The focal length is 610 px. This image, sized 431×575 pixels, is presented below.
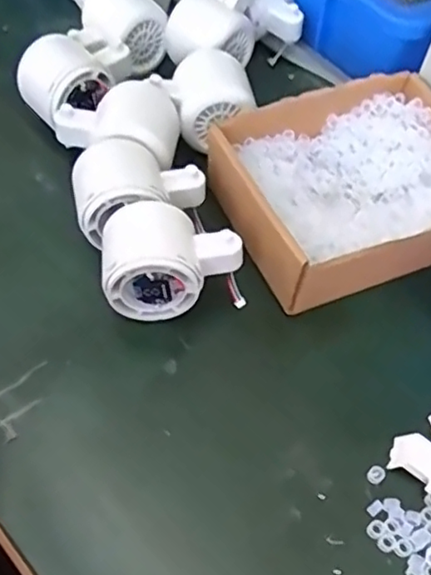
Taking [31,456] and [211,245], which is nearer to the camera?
[31,456]

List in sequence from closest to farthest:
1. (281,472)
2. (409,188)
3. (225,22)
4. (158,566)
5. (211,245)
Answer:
(158,566), (281,472), (211,245), (409,188), (225,22)

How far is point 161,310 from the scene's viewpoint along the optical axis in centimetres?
38.0

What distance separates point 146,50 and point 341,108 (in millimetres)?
171

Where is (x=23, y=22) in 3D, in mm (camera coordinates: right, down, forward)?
(-177, -241, 592)

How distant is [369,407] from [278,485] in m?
0.076

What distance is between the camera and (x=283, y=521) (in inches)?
12.46

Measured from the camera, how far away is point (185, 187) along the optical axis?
0.407 metres

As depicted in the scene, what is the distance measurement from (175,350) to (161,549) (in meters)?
0.122

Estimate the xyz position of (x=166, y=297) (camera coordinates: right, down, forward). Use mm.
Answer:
(-30, 7, 372)

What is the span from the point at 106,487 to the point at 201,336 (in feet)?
0.374

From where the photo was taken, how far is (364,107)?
0.463m

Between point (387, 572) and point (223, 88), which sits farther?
point (223, 88)

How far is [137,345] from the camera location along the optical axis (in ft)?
1.232

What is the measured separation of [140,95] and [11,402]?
233 millimetres

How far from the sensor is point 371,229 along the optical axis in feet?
1.355

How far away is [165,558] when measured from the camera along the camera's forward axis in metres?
0.299

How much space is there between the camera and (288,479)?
1.085ft

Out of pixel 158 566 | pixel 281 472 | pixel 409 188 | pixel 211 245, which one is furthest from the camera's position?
pixel 409 188

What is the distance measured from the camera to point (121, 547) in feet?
0.981

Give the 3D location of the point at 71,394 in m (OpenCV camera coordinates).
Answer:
(-0.085, 0.063, 0.351)

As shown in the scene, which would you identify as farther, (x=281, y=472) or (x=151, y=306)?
(x=151, y=306)

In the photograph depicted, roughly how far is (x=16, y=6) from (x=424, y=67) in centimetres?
37.1
